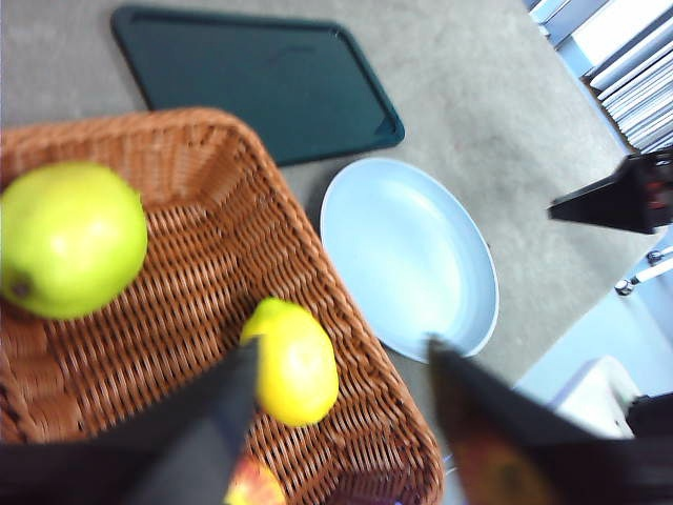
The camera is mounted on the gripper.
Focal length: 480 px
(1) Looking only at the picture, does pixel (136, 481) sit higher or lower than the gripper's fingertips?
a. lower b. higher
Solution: a. lower
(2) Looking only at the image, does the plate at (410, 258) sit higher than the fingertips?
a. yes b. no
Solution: a. yes
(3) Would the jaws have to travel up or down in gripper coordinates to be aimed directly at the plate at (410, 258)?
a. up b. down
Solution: b. down
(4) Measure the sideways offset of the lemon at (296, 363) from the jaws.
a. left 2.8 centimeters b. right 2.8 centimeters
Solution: a. left 2.8 centimeters
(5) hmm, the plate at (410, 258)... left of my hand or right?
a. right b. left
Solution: a. right
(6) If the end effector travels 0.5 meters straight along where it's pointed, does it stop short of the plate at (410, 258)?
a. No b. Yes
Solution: a. No
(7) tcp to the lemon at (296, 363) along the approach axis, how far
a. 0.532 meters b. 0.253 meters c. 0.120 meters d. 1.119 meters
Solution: c. 0.120 meters
